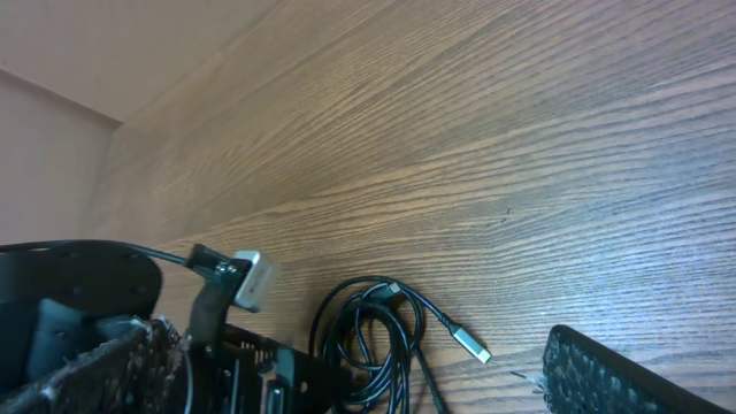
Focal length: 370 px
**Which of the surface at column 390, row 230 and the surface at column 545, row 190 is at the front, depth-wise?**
surface at column 545, row 190

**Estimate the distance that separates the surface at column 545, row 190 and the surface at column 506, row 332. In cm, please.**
10.5

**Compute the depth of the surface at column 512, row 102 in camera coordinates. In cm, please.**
30.5

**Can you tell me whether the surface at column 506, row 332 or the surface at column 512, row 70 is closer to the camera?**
surface at column 506, row 332

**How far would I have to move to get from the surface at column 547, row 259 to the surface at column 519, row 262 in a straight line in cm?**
1.9

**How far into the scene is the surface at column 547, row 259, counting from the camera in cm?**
25.5

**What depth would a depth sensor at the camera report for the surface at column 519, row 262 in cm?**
26.6

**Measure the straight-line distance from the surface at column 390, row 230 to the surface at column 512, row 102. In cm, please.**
14.9

